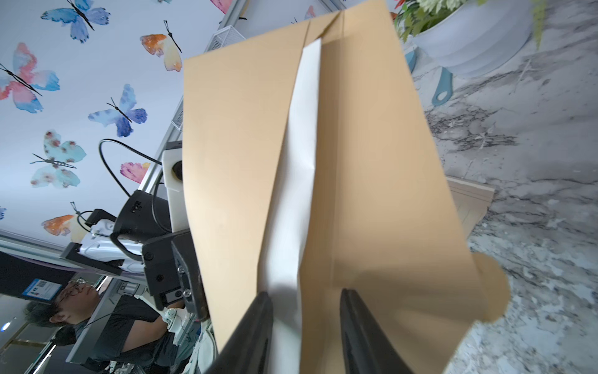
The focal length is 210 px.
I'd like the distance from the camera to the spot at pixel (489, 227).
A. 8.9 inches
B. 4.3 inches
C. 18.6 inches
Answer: A
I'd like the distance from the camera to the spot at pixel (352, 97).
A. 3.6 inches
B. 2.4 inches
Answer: A
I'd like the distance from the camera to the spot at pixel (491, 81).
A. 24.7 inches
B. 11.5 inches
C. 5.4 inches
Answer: B
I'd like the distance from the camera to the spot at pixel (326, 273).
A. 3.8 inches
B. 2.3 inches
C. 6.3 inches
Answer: A
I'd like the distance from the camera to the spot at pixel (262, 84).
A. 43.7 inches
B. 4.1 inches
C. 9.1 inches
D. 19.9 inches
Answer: B
